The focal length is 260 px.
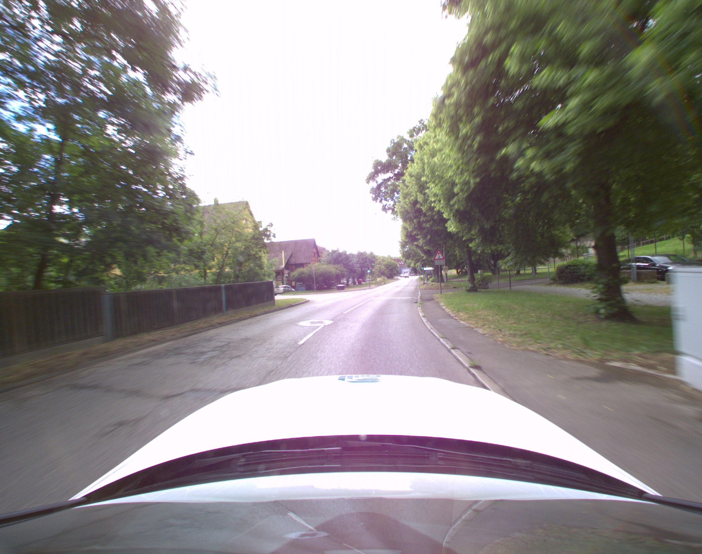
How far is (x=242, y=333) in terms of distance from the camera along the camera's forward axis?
7.37 m

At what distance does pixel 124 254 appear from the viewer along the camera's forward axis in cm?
915

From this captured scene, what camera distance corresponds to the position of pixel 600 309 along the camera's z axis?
18.8 feet

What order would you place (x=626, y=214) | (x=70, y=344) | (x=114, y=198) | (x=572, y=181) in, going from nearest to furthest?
(x=572, y=181) < (x=70, y=344) < (x=114, y=198) < (x=626, y=214)

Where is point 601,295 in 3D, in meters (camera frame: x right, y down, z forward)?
(5.76, 0.47, 6.15)

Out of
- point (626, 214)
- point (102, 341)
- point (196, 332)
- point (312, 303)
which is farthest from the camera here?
point (312, 303)

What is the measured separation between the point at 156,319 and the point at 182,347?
55.2 inches

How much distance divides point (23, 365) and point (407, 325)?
798 cm

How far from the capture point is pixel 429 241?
14.7 metres

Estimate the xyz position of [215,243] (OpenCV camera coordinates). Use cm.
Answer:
(-704, -158, 1319)

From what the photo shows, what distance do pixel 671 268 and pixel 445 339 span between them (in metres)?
3.70

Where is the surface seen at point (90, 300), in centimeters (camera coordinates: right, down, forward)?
(-525, 49, 518)

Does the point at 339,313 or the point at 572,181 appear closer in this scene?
the point at 572,181

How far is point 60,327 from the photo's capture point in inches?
185

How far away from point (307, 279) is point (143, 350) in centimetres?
3034

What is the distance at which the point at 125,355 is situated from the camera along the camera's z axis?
527 centimetres

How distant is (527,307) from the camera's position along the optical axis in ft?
29.2

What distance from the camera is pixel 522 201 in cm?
772

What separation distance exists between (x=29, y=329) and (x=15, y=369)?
0.68 metres

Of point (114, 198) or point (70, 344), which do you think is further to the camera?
point (114, 198)

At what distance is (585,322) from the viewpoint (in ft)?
20.0

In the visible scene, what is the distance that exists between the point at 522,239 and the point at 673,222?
5.34 metres

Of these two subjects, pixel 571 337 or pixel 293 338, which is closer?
pixel 571 337
